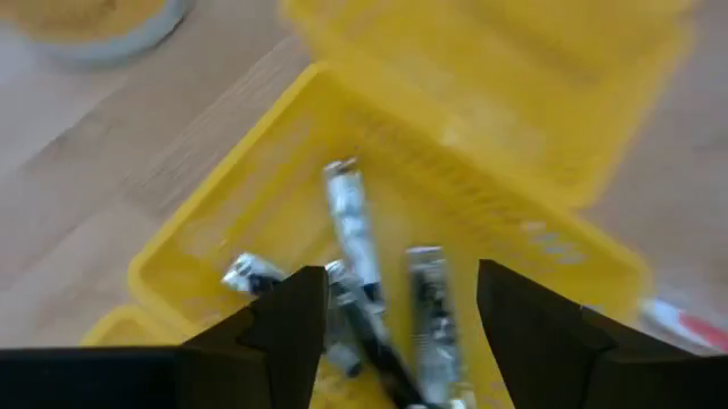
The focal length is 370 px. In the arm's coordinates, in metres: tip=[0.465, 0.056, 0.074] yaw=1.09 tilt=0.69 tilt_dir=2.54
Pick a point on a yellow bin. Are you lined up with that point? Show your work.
Yellow bin: pixel (228, 245)
Going straight down, the gripper lands at: (375, 295)
Offset right in the picture ≈ -0.067 m
Offset up in the picture ≈ 0.019 m
Picture right, in the arm's axes = (cos(yaw), sin(yaw)) = (cos(1.09), sin(1.09)) = (0.462, 0.887)
Picture up, in the arm's axes = (-sin(yaw), cos(yaw)) = (-0.887, 0.462)
Move = offset right · picture right + offset up · picture up = -0.067 · (0.462, 0.887) + 0.019 · (-0.887, 0.462) = (-0.048, -0.051) m
New position = tip + move = (0.465, 0.056) + (-0.048, -0.051) = (0.417, 0.005) m
Length of the move = √((-0.048)² + (-0.051)²) = 0.070 m
Lined up (within 0.02 m)? 0.070 ≥ 0.02, so no
